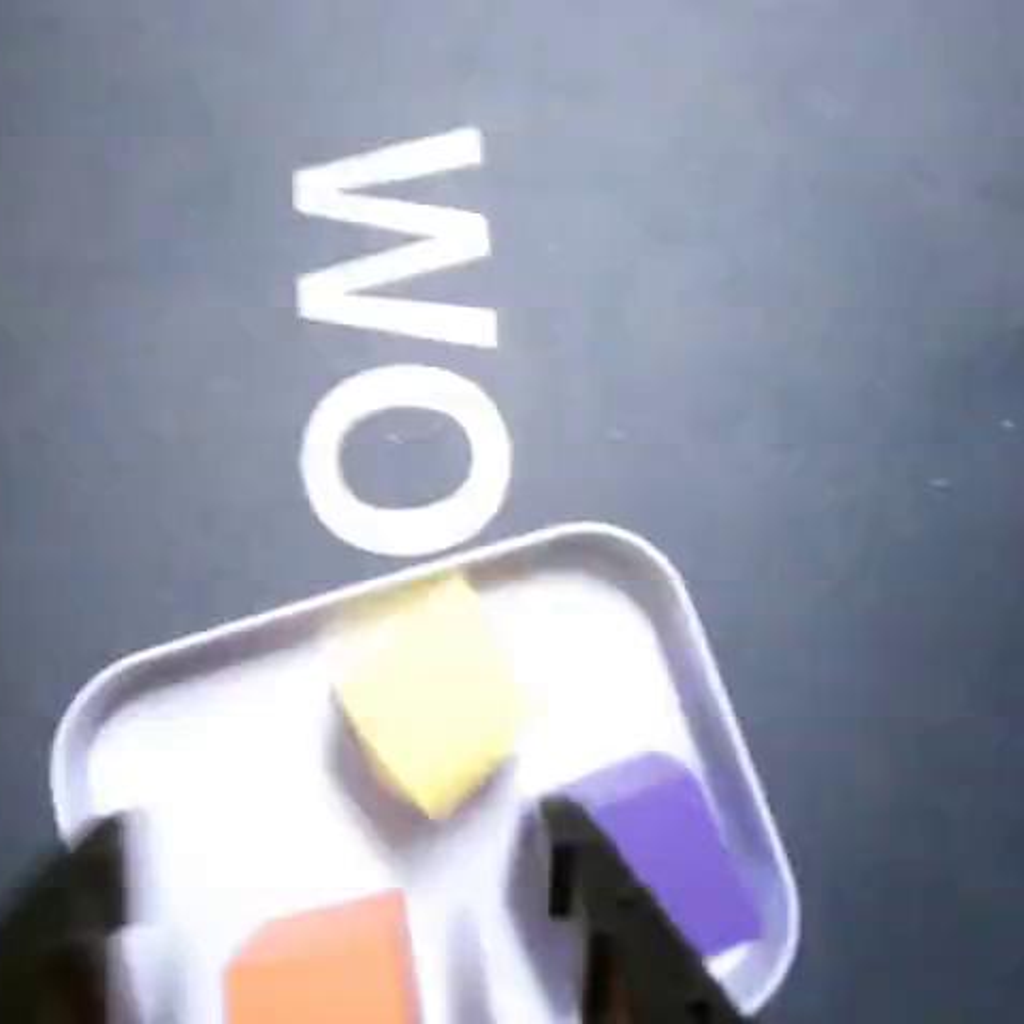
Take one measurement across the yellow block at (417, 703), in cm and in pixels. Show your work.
Actual span ≈ 2.7 cm
Endpoints: (354, 735), (505, 659)
Span in the image = √((505 − 354)² + (735 − 659)²) = 169 px
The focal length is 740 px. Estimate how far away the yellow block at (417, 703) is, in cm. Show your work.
Depth = focal length × actual span / span in the image = 740 × 2.7 / 169 = 11.8 cm
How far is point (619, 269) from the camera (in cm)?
15.6
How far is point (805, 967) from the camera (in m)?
0.13
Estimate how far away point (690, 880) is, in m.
0.12
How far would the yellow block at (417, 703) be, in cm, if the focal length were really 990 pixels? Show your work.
Depth = focal length × actual span / span in the image = 990 × 2.7 / 169 = 15.8 cm
